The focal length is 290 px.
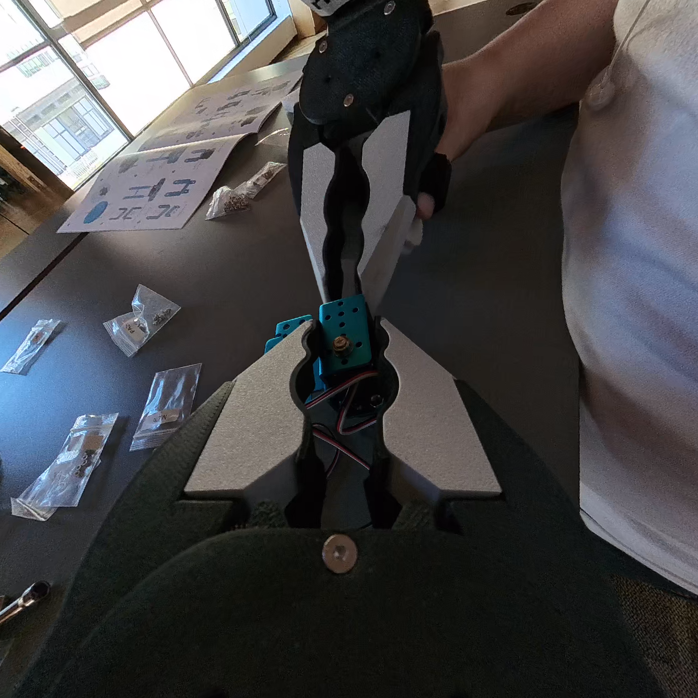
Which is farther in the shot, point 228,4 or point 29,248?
point 228,4

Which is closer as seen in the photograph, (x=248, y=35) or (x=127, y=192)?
(x=127, y=192)

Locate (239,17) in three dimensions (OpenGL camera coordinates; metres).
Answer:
(-1.540, 4.637, -4.102)

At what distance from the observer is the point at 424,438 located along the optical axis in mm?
75

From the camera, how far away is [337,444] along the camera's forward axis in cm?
14.8

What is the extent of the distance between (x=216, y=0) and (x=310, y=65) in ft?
19.075

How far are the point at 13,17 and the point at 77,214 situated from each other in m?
3.802

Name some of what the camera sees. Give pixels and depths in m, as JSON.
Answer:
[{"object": "teal bracket", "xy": [341, 340], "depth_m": 0.127}]

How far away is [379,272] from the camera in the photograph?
0.153m

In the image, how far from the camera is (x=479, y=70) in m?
0.205

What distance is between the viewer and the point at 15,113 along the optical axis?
2.437 meters

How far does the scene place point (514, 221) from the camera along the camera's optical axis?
0.210m

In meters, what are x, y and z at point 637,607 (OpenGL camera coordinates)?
(0.665, -0.597, -0.675)

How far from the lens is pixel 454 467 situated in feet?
0.223

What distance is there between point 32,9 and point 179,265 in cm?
417.8

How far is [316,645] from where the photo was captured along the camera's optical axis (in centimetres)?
4.1

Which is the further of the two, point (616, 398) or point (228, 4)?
point (228, 4)

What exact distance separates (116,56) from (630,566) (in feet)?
16.081
